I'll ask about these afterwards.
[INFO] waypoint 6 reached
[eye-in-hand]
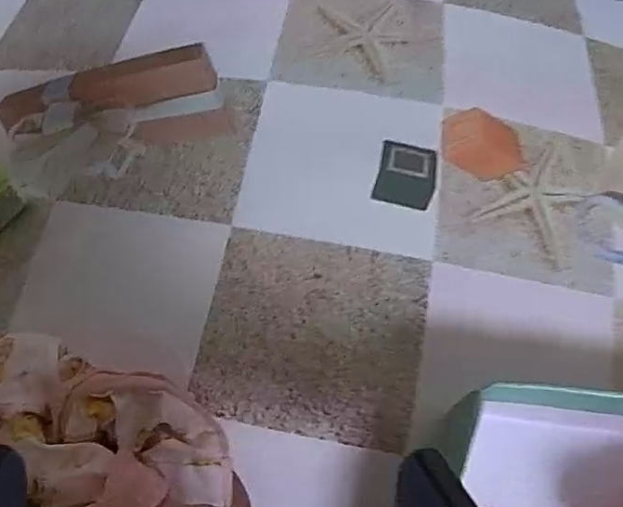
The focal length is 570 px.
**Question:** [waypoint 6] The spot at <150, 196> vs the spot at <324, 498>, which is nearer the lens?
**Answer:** the spot at <324, 498>

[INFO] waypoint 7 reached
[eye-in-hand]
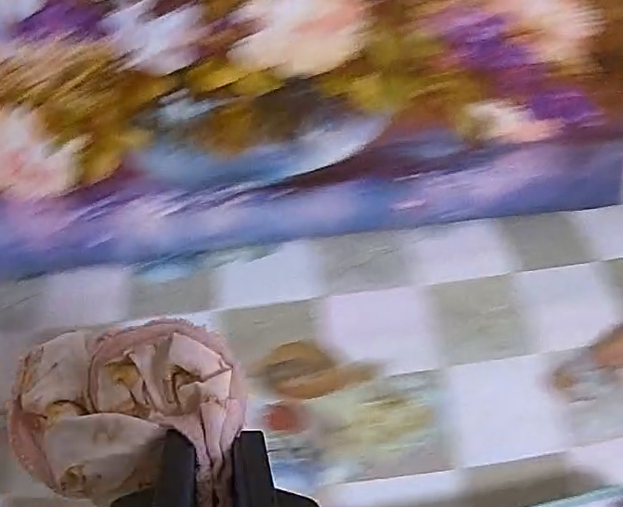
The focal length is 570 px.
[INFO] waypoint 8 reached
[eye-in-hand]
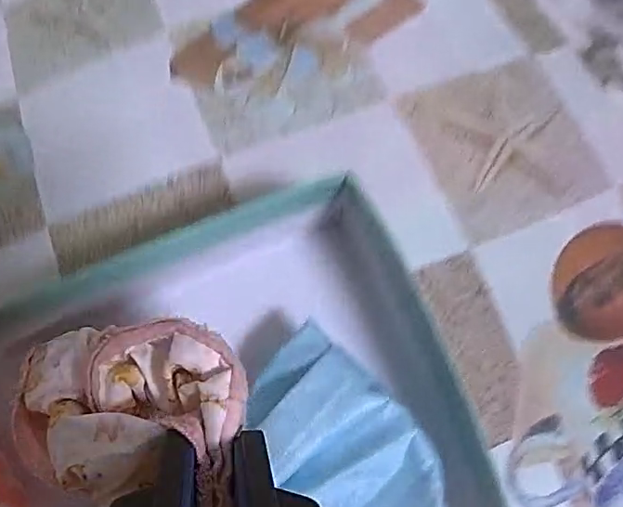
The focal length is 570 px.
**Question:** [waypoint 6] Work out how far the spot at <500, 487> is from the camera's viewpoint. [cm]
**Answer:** 14.7 cm

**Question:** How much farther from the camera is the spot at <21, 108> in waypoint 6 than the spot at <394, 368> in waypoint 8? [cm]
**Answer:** 4.1 cm

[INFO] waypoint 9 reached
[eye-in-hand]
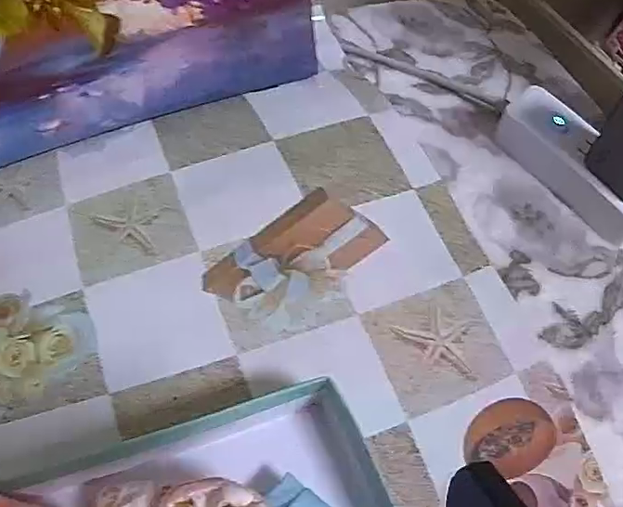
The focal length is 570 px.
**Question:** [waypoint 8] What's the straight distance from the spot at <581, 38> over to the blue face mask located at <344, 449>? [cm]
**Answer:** 19.2 cm

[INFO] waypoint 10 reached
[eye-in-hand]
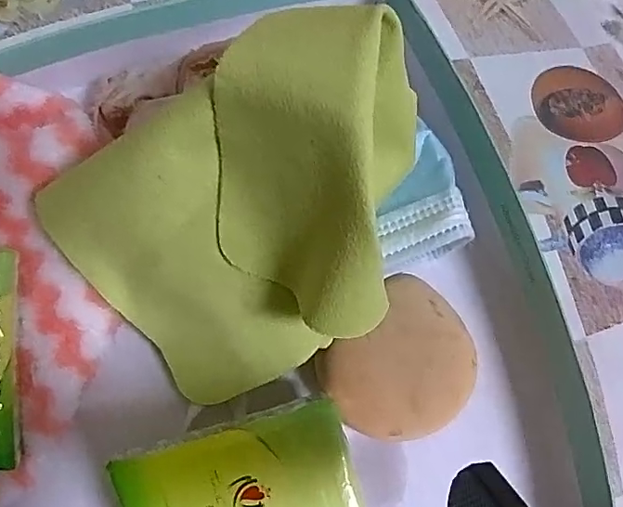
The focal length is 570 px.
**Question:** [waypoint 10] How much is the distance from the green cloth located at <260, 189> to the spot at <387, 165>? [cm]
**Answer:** 3.6 cm

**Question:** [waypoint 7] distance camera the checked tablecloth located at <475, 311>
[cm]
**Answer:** 35.1 cm

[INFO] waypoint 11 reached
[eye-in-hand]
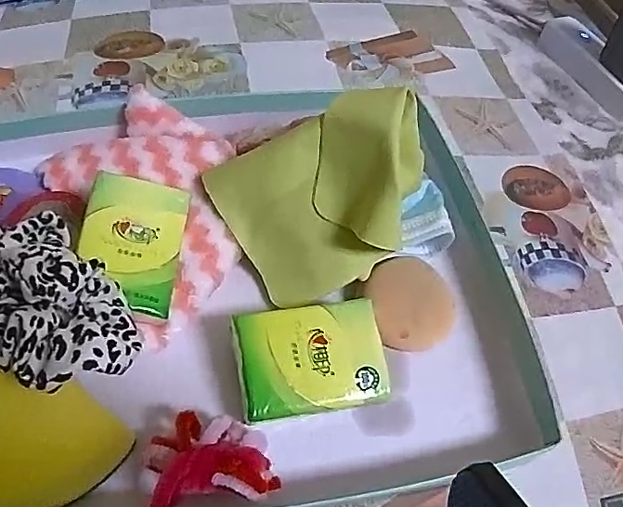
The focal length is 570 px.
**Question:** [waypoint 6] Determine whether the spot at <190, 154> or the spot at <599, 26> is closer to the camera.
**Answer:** the spot at <190, 154>

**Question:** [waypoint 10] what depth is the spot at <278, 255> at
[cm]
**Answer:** 13.8 cm

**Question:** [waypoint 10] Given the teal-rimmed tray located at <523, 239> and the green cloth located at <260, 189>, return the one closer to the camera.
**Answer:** the green cloth

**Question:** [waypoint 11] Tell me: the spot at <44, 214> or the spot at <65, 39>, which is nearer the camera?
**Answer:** the spot at <44, 214>

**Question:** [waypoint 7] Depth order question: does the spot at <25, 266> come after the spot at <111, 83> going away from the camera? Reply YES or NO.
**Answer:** YES

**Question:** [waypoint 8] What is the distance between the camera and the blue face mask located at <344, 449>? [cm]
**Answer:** 14.1 cm

